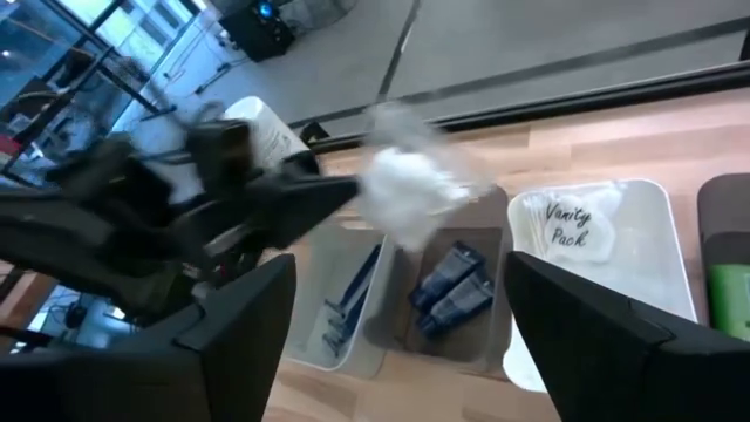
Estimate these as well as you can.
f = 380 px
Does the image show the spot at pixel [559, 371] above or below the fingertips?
The spot at pixel [559, 371] appears below the fingertips in the image.

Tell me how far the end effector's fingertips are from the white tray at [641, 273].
The white tray at [641, 273] is 34.9cm away.

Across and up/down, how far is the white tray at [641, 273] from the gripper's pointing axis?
Go 24.2cm to the right and 12.7cm down.

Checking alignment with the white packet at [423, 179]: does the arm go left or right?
From what I can see, right.

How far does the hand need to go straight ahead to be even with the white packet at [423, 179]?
Around 17.3cm to go.

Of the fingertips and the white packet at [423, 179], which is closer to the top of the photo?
The white packet at [423, 179] is closer to the top edge than the fingertips.

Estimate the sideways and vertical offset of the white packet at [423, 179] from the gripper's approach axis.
Go 2.6cm to the right and 2.3cm down.

